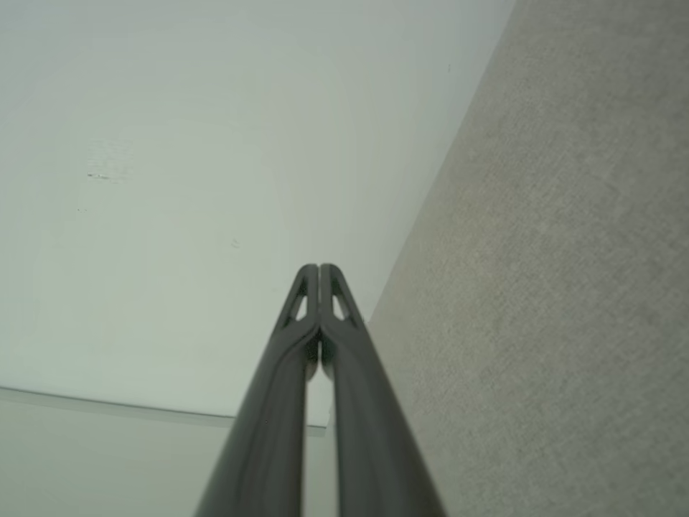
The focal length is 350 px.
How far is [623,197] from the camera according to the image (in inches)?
6.62

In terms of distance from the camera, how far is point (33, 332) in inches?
28.58

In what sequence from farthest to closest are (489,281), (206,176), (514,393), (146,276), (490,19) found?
1. (146,276)
2. (206,176)
3. (490,19)
4. (489,281)
5. (514,393)

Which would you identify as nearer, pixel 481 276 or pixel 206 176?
pixel 481 276

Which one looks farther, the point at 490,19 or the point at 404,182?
the point at 404,182

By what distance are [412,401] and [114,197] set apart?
2.005ft

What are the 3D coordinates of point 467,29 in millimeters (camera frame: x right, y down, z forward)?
(169, -315, 486)

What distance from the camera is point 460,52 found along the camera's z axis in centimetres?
50.3

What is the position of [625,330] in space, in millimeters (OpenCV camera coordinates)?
(121, 31, 157)

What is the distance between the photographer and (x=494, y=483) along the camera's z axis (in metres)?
0.213

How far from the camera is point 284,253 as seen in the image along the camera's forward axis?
2.266 ft

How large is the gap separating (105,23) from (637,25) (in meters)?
0.607

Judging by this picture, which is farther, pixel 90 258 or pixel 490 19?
pixel 90 258

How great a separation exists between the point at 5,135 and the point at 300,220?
505 mm

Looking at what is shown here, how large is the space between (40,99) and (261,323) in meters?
0.580

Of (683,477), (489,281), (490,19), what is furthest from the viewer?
(490,19)

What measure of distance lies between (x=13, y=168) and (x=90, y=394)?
2.045 ft

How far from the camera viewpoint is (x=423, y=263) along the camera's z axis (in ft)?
1.231

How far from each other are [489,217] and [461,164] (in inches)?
3.40

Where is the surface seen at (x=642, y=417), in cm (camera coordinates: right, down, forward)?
(12.0, 6.4, 14.5)

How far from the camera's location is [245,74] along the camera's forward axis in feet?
1.662

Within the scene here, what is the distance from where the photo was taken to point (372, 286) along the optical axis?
2.442 ft

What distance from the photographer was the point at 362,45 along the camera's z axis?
492 mm
